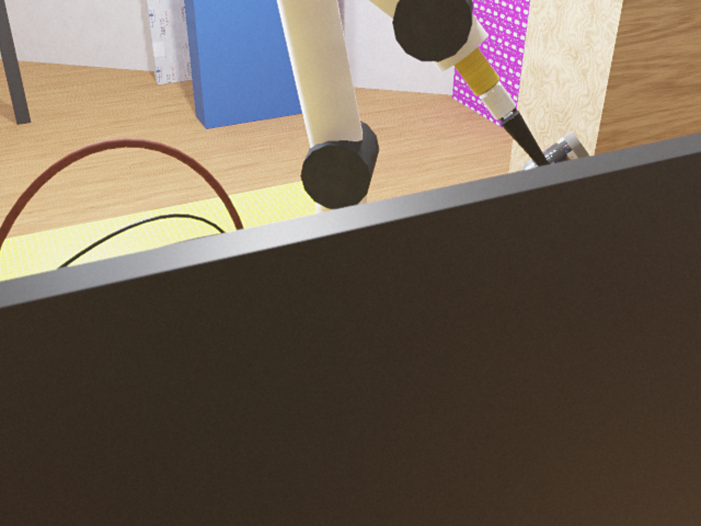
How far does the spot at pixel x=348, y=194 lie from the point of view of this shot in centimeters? 115.7 cm
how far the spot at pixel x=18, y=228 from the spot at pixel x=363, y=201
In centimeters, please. 187.7 cm
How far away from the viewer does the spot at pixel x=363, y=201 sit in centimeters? 120.4 cm
